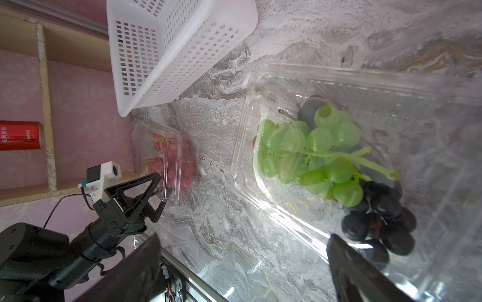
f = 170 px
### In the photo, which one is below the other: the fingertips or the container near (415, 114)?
The fingertips

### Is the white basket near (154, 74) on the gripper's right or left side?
left

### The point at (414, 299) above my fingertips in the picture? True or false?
False

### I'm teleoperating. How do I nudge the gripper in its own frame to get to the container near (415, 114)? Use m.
0.143 right, 0.048 up and 0.075 forward

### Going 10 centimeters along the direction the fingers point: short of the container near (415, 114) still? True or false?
False

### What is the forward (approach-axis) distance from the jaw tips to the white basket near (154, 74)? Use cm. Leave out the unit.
17.4

